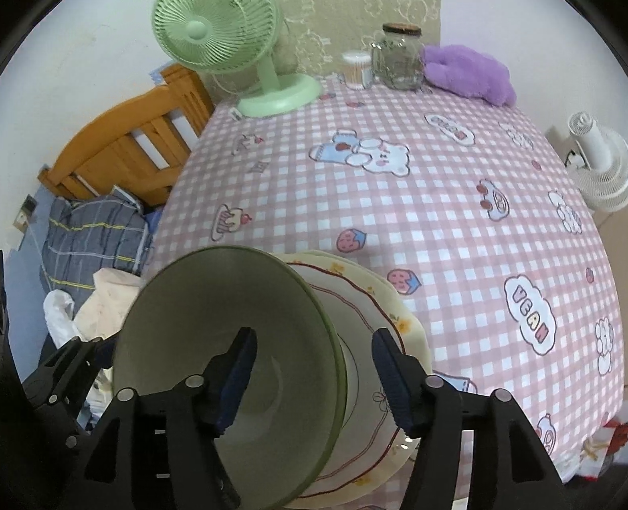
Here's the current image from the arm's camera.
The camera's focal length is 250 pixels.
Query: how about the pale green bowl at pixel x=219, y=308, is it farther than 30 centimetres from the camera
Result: Nope
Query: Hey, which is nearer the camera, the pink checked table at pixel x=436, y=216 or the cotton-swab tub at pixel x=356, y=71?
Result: The pink checked table
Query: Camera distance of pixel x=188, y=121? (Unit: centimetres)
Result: Approximately 54.0 centimetres
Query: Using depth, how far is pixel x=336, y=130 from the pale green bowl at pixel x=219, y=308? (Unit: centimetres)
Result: Approximately 31.4 centimetres
